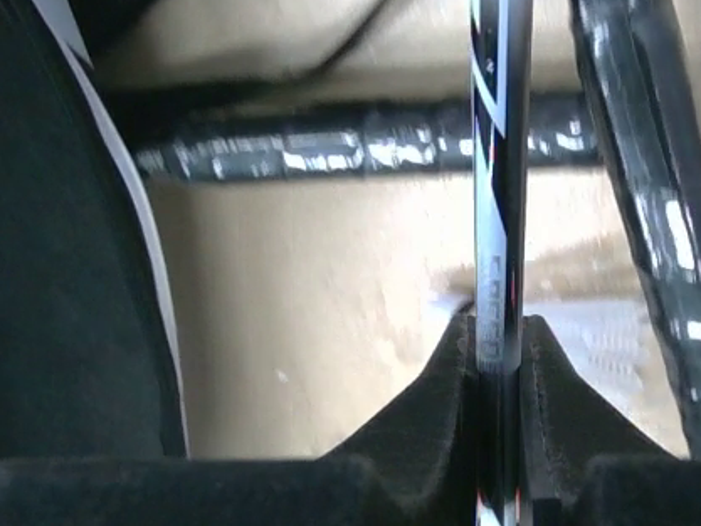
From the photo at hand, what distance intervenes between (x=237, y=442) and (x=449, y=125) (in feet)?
0.873

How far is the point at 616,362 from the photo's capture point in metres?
0.259

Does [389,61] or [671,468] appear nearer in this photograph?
[671,468]

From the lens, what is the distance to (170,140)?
10.12 inches

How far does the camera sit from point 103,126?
25.0 centimetres

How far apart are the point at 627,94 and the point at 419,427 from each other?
10.8cm

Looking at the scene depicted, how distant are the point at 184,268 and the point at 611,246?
201 mm

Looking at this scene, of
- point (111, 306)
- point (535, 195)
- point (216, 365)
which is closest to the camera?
point (535, 195)

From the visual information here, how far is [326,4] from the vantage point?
9.49 inches

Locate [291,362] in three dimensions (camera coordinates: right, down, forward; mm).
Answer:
(-26, 46, 356)

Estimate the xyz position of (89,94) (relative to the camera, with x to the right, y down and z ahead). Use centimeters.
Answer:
(-7.8, -5.2, 24.4)

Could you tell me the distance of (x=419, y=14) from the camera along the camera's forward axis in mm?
226

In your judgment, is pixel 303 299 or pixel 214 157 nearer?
pixel 214 157

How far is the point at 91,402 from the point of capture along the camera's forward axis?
12.92 inches

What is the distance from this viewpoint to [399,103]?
220 mm

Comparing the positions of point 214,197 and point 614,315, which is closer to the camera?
point 614,315

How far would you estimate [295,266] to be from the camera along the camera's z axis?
1.046ft

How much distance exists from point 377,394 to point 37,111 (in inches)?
6.88

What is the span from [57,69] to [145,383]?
0.130 m

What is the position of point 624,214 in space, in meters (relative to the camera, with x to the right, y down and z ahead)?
(0.069, -0.012, 0.177)

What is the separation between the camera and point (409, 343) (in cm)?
31.0

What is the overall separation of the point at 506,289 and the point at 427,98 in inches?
5.15

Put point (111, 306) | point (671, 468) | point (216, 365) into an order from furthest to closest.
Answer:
point (216, 365) > point (111, 306) > point (671, 468)
